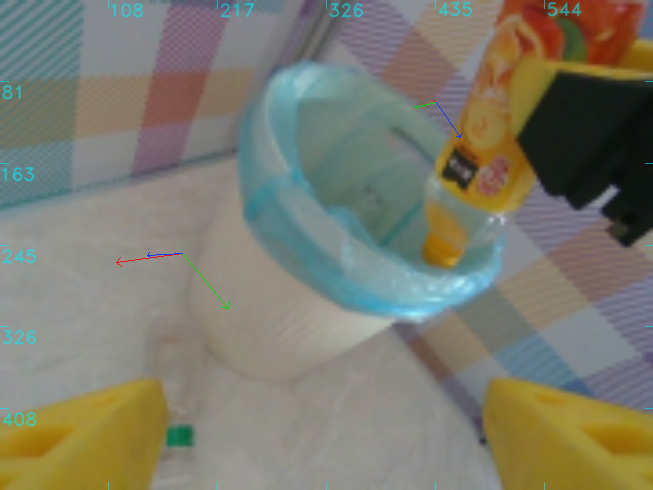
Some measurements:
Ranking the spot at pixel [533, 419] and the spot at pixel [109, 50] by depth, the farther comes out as the spot at pixel [109, 50].
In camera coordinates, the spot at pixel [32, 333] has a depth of 16in.
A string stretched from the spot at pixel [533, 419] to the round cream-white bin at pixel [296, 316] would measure 12in.
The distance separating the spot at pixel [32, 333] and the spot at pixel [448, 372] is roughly 25in.
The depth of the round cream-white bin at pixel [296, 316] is 15in.
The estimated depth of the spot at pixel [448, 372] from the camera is 28in.
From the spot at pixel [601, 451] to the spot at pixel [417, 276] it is 9in.
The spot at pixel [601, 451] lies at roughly 2in from the camera.
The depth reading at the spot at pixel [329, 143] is 19in.
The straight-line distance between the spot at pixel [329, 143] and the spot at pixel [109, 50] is 10in.
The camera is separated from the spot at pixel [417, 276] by 12in.
